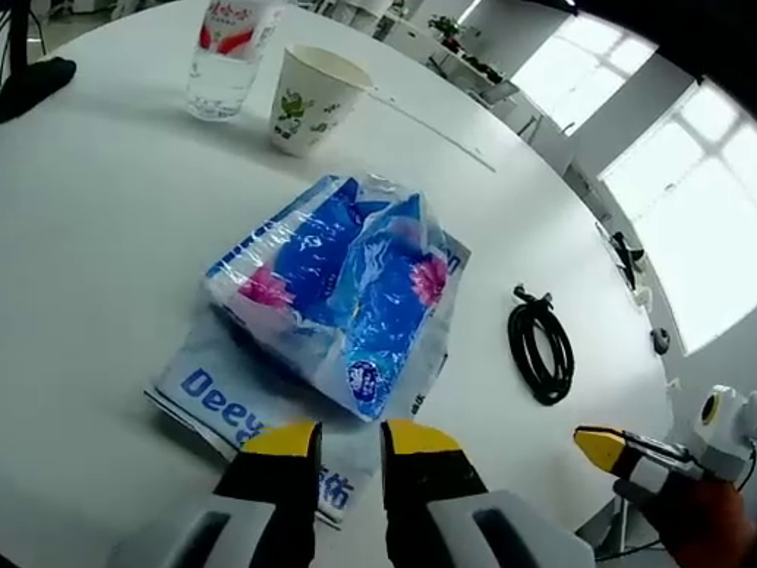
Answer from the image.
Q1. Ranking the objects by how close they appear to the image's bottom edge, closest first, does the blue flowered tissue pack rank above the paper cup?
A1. Yes

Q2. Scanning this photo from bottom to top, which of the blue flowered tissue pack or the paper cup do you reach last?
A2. The paper cup

